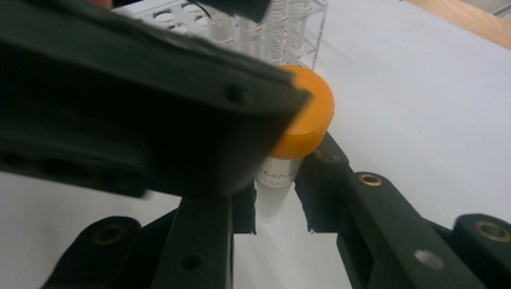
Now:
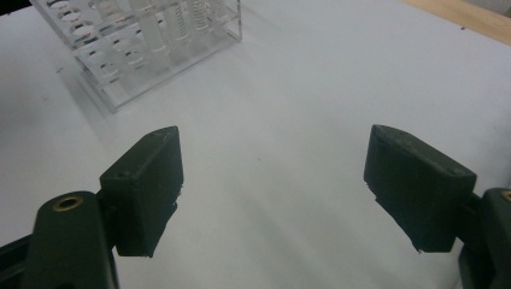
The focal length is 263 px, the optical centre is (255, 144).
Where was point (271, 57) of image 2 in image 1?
[346, 97]
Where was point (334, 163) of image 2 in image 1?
hidden
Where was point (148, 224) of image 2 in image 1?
on the gripper
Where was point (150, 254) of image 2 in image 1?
on the gripper
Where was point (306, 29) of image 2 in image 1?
[384, 67]
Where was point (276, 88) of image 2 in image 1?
[353, 136]
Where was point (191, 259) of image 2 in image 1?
out of view
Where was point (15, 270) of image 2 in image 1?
on the gripper
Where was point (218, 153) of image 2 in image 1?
[288, 211]
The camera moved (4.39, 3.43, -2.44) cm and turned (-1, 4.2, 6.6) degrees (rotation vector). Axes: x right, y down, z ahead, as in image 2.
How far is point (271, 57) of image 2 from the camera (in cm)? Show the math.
Same point in image 1: (346, 97)
Lens distortion: small
Without the rotation = (346, 97) rotated by (1, -4.2, -6.6) degrees = (319, 84)
Disparity in x = 319 - 271 = 48 px
Pixels from centre = 319 - 255 = 64 px
Depth = (focal length * move right - pixels from centre * move ahead) / disparity = (263 * 4.39 - 64 * (-2.44)) / 48 = (1154.57 - (-156.16)) / 48 = 1310.73 / 48 = 27.3 cm
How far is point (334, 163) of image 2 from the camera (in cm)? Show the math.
Same point in image 1: hidden, so can't triangulate
Depth: about 20.3 cm
